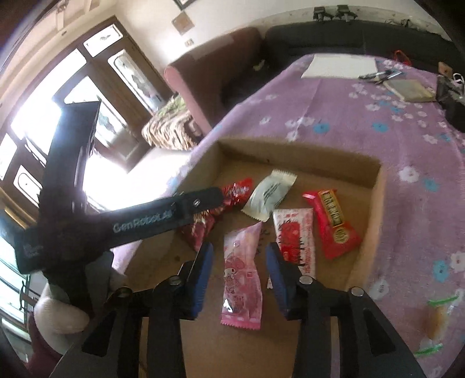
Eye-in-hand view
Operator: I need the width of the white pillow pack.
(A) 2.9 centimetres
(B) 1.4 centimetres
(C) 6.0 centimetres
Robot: A
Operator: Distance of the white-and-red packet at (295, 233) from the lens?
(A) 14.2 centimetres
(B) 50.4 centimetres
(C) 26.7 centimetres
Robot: A
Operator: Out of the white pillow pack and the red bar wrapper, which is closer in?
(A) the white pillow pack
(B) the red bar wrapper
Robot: B
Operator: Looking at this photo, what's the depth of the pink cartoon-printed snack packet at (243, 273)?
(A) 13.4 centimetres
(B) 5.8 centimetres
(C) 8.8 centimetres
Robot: A
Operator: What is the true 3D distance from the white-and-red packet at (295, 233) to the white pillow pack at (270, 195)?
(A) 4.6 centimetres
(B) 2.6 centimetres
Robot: A
